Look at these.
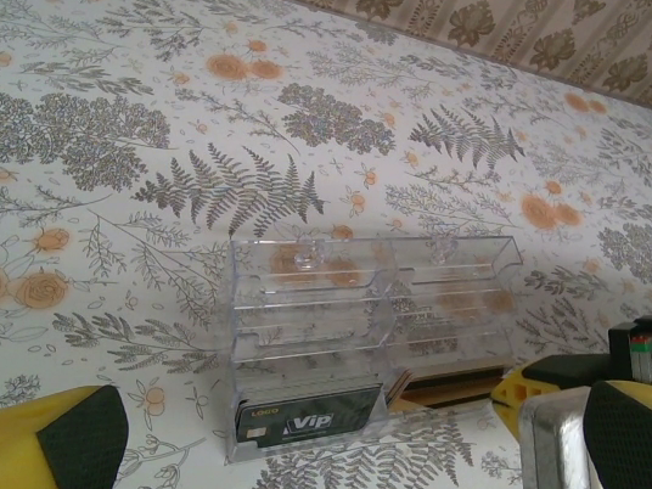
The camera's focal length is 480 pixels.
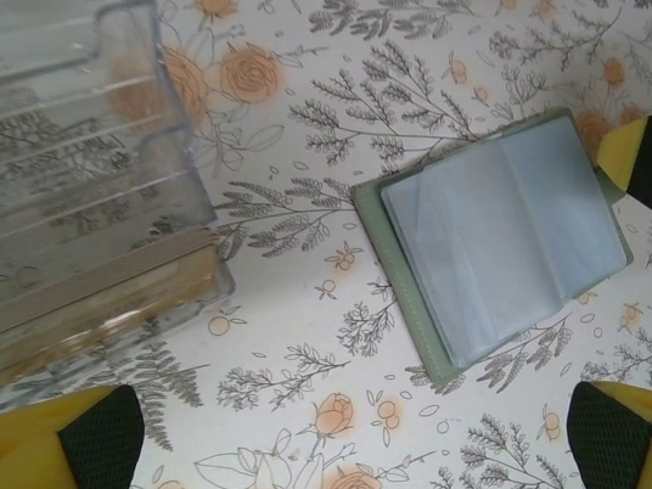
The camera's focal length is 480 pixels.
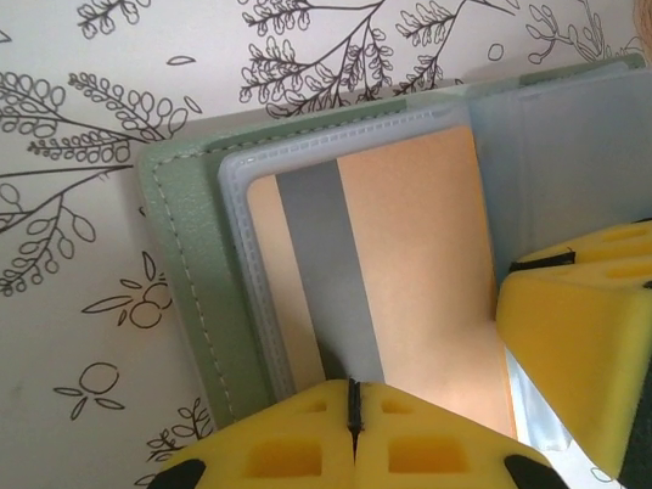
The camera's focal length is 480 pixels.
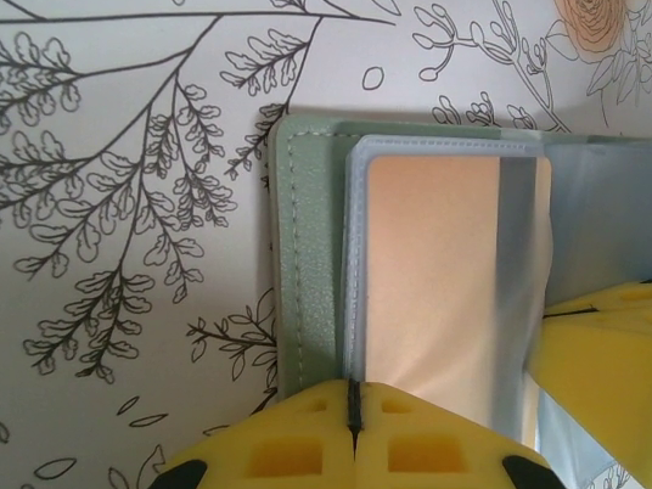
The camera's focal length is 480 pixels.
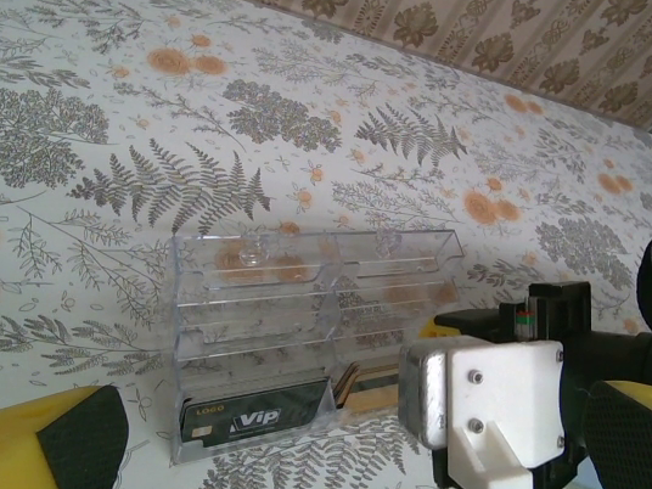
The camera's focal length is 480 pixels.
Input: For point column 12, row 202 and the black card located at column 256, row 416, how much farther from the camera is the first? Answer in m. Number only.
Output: 0.052
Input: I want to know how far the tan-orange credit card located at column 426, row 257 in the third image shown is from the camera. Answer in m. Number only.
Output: 0.104
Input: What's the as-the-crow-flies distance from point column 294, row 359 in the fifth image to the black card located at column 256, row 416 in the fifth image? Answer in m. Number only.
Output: 0.070
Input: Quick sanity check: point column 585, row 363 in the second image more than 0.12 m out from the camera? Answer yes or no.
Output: yes
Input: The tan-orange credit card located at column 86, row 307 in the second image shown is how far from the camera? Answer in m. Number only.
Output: 0.145
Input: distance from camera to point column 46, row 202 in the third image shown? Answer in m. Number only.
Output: 0.078
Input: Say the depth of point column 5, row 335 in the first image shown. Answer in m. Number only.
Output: 0.299
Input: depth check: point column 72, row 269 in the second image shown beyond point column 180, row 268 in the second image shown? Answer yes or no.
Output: yes
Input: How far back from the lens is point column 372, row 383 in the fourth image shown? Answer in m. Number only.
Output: 0.089
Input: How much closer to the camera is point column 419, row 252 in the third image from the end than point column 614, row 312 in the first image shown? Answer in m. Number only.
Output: 0.358
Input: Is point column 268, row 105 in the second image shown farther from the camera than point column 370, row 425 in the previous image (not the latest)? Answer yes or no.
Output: yes
